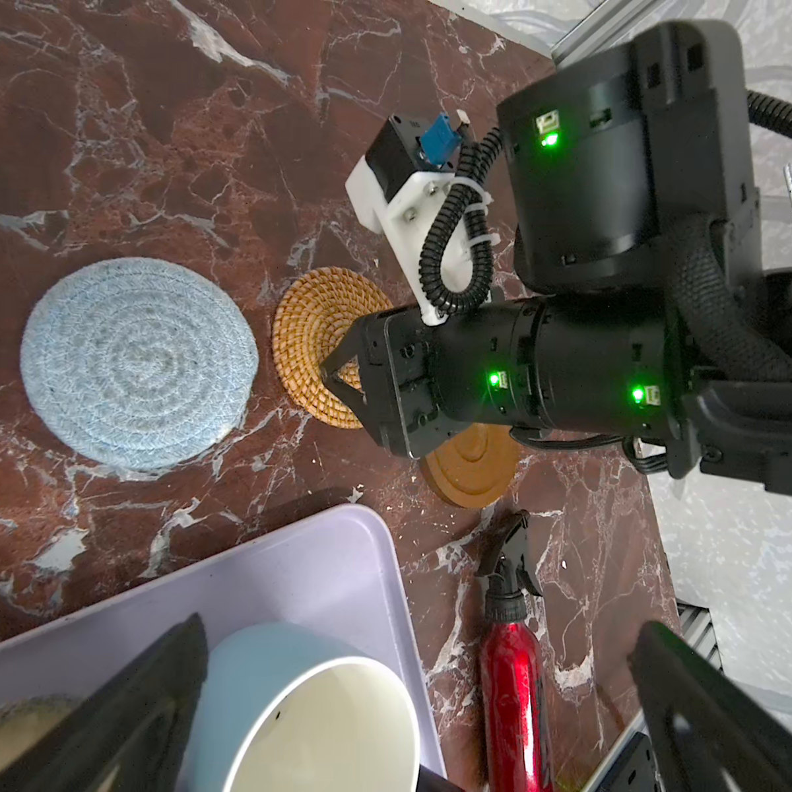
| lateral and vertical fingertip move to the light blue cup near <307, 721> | 0.056 m to the left, 0.162 m down |
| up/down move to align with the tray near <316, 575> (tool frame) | 0.132 m down |
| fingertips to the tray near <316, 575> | 0.202 m |
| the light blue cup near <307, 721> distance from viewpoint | 0.235 m |
